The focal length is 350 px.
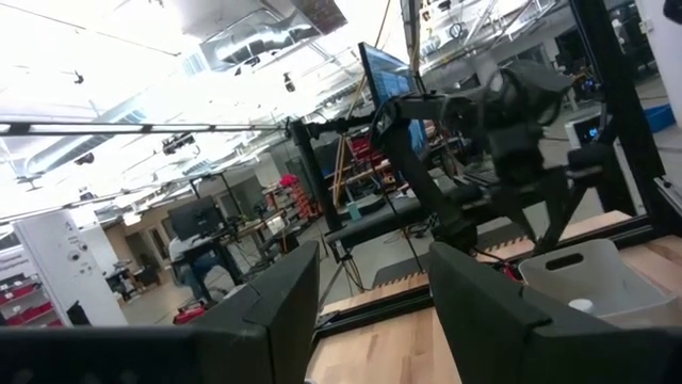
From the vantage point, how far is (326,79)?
196.31 inches

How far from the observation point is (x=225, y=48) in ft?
12.881

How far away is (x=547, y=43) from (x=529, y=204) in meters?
5.479

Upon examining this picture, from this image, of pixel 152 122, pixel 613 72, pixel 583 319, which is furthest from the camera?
pixel 152 122

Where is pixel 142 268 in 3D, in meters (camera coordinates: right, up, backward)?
(-2.867, -1.040, -4.871)

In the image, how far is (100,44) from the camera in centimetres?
331.3

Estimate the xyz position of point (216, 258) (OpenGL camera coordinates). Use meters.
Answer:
(-1.628, -0.814, -4.413)

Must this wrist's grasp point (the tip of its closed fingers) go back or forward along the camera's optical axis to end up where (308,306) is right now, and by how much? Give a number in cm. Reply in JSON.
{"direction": "back", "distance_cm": 2.1}

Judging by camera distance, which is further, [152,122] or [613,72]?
[152,122]

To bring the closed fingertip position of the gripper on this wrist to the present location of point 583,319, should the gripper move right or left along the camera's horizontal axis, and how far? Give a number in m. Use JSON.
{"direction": "right", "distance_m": 0.032}

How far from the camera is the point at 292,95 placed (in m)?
5.029

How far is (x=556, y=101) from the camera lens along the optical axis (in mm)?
433

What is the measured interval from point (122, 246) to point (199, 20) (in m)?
3.309

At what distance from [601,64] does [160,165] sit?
543.7 centimetres

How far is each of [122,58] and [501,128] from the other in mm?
4241

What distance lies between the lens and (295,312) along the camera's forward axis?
0.077m

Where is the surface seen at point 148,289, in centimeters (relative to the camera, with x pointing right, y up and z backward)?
(-274.6, -132.8, -481.8)

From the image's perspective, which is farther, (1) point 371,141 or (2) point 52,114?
(2) point 52,114

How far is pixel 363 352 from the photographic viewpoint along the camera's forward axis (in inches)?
26.42

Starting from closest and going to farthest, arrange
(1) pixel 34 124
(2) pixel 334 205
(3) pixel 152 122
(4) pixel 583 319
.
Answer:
(4) pixel 583 319 < (2) pixel 334 205 < (1) pixel 34 124 < (3) pixel 152 122

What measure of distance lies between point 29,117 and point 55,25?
1093 mm

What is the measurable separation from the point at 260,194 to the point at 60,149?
2.533 meters

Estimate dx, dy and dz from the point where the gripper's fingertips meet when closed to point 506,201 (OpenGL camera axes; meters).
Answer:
(0.199, 0.011, -0.331)

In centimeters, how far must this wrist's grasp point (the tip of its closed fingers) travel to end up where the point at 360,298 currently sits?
84.4

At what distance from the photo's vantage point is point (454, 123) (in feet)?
1.767

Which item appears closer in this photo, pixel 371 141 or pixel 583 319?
pixel 583 319

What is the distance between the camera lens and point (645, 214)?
0.645 m
